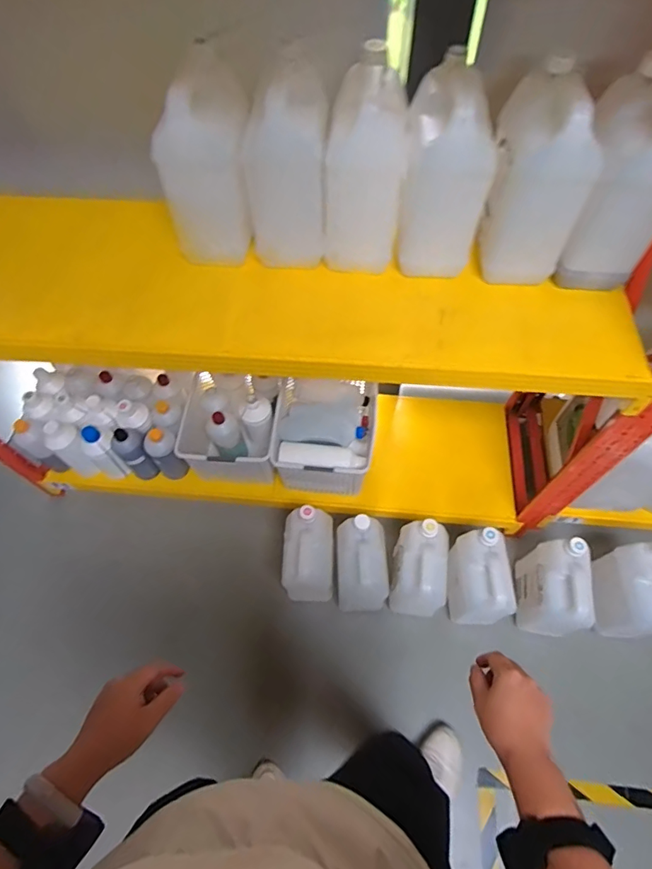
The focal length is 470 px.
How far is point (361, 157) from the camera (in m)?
0.73
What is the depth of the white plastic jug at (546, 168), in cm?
77.0
